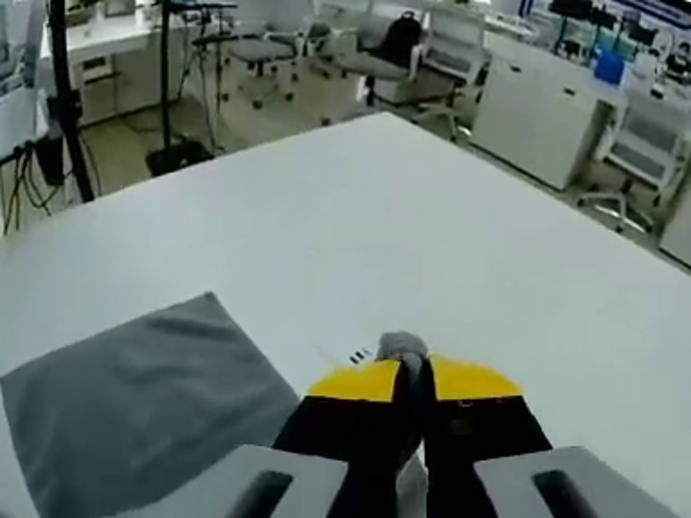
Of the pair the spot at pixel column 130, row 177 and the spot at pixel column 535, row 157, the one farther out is the spot at pixel column 535, row 157.
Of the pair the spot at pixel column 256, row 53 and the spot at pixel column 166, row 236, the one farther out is the spot at pixel column 256, row 53.
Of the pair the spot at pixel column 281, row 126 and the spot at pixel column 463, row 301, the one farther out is the spot at pixel column 281, row 126.
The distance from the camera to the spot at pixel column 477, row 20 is 2.12 metres.
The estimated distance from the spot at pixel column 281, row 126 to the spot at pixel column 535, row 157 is 1.78 metres.
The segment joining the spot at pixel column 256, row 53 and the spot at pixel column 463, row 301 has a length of 2.74 metres.
